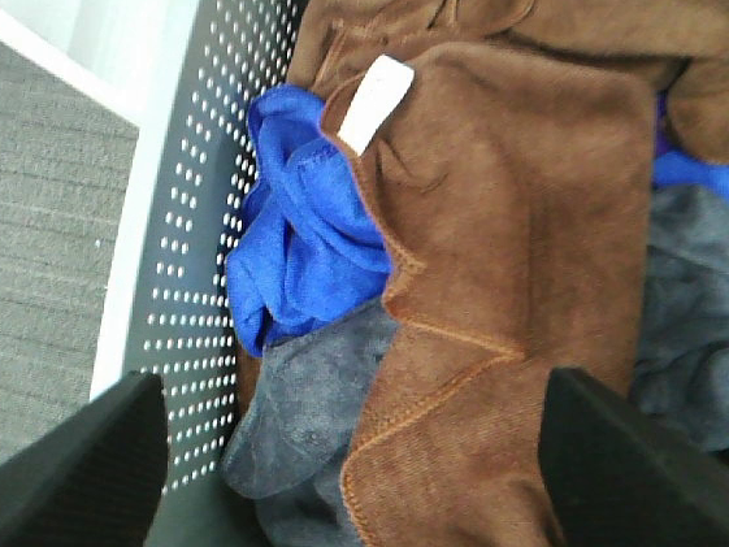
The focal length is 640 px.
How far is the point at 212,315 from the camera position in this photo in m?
0.32

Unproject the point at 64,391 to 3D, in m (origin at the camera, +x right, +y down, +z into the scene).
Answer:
(-0.481, 0.189, 1.036)

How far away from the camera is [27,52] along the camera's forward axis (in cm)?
32.1

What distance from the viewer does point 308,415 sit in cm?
28.4

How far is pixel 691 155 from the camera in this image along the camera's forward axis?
313 mm

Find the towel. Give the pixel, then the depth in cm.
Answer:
(511,225), 25.5 cm

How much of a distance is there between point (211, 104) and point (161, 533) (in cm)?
18.4

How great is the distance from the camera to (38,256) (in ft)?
3.45

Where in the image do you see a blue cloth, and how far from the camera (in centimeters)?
[304, 252], 31.1 centimeters

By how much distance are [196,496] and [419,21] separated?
0.25m

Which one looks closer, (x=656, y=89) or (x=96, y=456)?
(x=96, y=456)

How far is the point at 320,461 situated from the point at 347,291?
0.255ft

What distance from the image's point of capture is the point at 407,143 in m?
0.25

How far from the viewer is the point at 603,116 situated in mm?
262

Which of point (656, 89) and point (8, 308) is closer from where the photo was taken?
point (656, 89)

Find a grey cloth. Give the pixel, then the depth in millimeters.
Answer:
(317, 420), 284 millimeters

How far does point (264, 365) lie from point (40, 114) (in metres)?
0.98

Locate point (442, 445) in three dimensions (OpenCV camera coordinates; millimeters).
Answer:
(33, 72, 276)

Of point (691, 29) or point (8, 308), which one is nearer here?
point (691, 29)

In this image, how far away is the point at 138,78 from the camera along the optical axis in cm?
37.6
